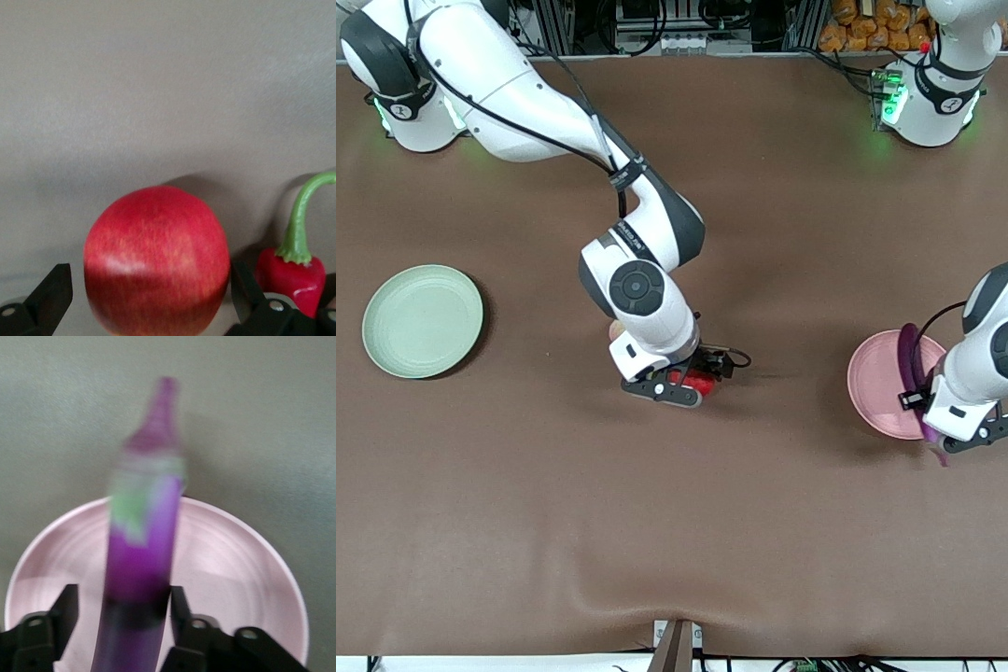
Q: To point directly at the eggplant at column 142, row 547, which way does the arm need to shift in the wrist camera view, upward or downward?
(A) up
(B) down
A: (A)
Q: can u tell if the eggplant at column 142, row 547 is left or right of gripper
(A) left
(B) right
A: (B)
